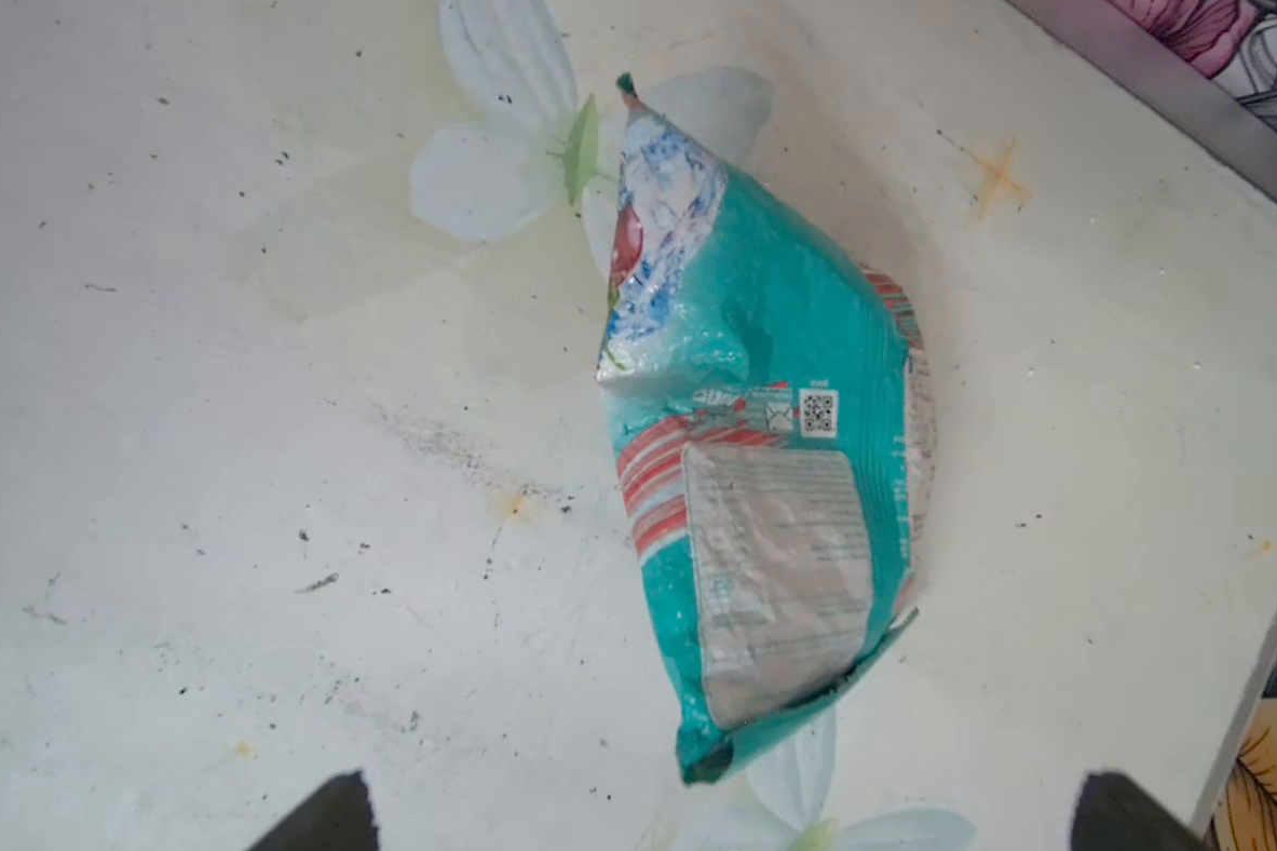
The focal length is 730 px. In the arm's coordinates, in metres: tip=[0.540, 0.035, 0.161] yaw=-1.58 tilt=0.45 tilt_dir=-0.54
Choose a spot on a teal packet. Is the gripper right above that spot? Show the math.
Teal packet: at (762, 374)
Spot straight below the gripper: (649, 633)
Offset right in the picture ≈ 0.033 m
Offset up in the picture ≈ 0.049 m
Picture right, in the arm's axes = (cos(yaw), sin(yaw)) = (cos(-1.58), sin(-1.58)) = (-0.009, -1.000)
Picture up, in the arm's axes = (-sin(yaw), cos(yaw)) = (1.000, -0.009)
Move = offset right * picture right + offset up * picture up = 0.033 * (-0.009, -1.000) + 0.049 * (1.000, -0.009) = (0.049, -0.033) m
Target = tip + move = (0.540, 0.035) + (0.049, -0.033) = (0.589, 0.002) m
Length of the move = sqrt(0.049^2 + (-0.033)^2) = 0.059 m
Lined up (within 0.02 m)? 0.059 >= 0.02, so no
